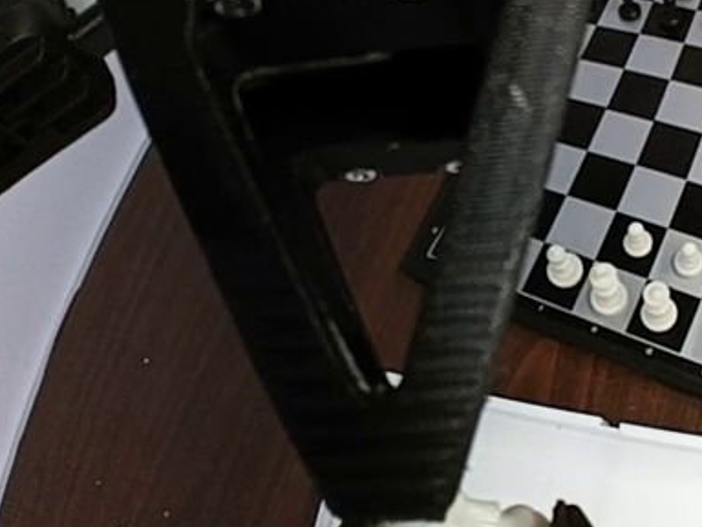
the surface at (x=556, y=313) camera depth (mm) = 317
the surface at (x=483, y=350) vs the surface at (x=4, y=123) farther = surface at (x=4, y=123)
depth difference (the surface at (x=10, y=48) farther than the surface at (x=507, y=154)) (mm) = 31
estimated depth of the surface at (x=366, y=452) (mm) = 70
